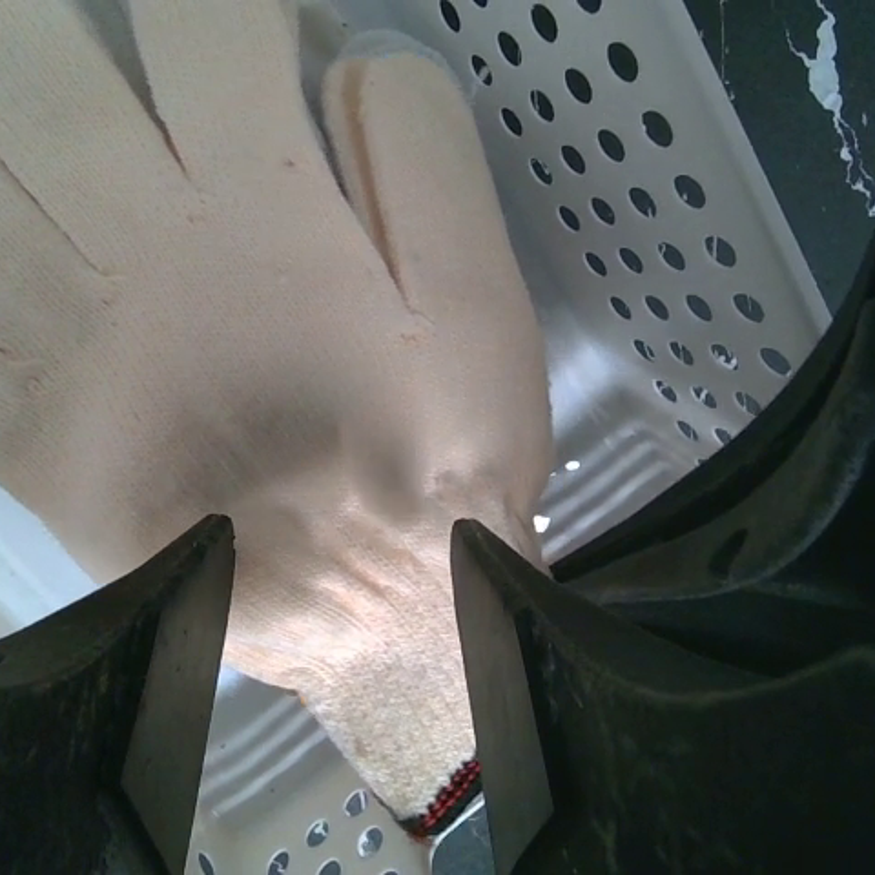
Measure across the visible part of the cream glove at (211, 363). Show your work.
Real size ~ 13.3 cm
Opposite edges: (67, 546), (443, 72)
Size in the image = sqrt((443 - 67)**2 + (546 - 72)**2) = 605 px
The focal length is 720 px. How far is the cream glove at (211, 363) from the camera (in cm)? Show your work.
Depth = focal length * real size / size in the image = 720 * 13.3 / 605 = 15.8 cm
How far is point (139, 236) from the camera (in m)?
0.145
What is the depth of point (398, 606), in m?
0.160
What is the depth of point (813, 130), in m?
0.228
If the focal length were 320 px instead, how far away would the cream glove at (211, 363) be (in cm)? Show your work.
Depth = focal length * real size / size in the image = 320 * 13.3 / 605 = 7.0 cm
